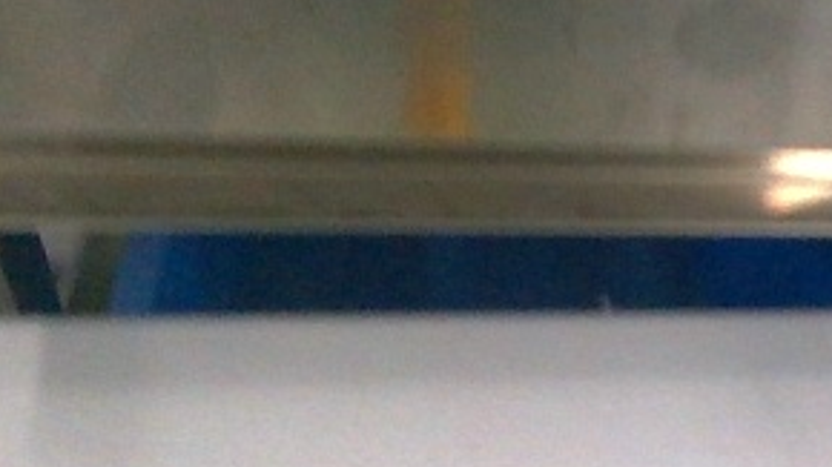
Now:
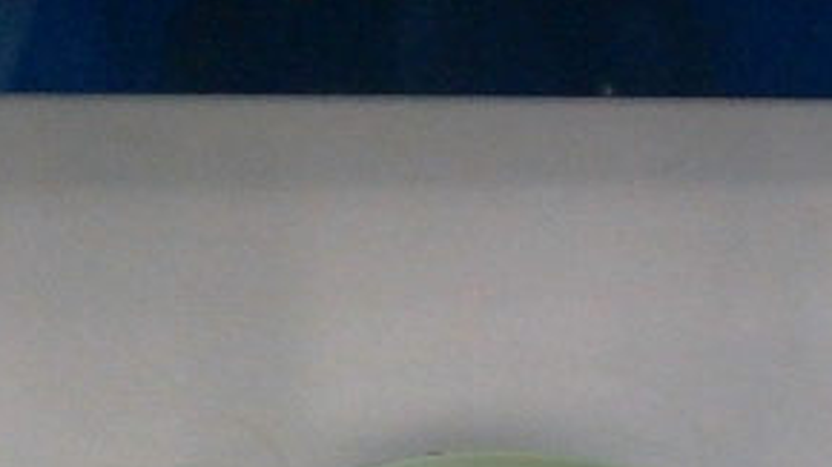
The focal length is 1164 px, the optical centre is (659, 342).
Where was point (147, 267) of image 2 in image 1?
[278, 444]
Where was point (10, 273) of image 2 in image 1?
[179, 449]
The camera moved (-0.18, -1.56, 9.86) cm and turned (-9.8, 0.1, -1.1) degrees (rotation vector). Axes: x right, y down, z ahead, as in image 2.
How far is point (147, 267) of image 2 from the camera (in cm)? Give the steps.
Same point in image 1: (278, 444)
Lens distortion: small
Corrected for the turn = (278, 444) rotated by (9.8, -0.1, 1.1) degrees = (276, 237)
Shift in x = 276 - 147 = 129 px
Pixels from centre = 276 - 659 = -383 px
Depth = (focal length · move right - pixels from centre · move ahead) / shift = (1164 · (-0.18) - (-383) · 9.86) / 129 = (-209.52 - (-3776.38)) / 129 = 3566.86 / 129 = 27.7 cm
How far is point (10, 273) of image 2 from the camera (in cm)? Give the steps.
Same point in image 1: (179, 449)
Lens distortion: small
Corrected for the turn = (179, 449) rotated by (9.8, -0.1, 1.1) degrees = (177, 240)
Shift in x = 177 - 10 = 167 px
Pixels from centre = 177 - 659 = -482 px
Depth = (focal length · move right - pixels from centre · move ahead) / shift = (1164 · (-0.18) - (-482) · 9.86) / 167 = (-209.52 - (-4752.52)) / 167 = 4543 / 167 = 27.2 cm
